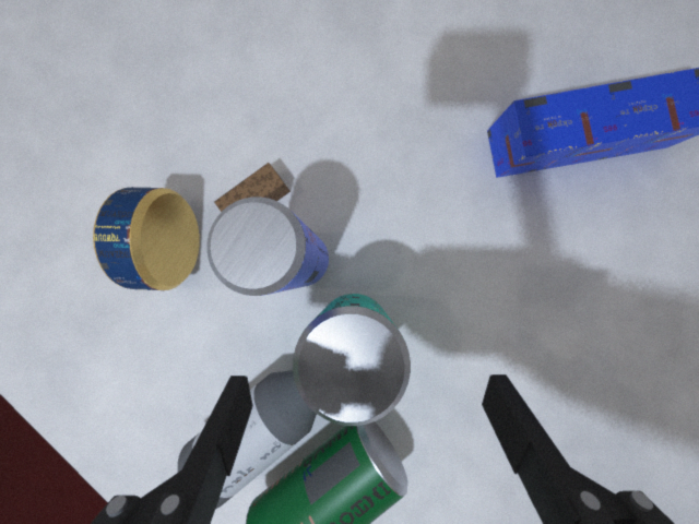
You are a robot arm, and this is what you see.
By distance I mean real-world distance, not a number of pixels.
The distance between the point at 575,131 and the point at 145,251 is 0.342 metres.
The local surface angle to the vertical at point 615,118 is 90 degrees.
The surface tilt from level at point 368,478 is 12 degrees.
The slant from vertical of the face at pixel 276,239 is 90 degrees.
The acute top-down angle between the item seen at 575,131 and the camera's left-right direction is 10 degrees.
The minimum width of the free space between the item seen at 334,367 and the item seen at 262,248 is 0.023 metres.
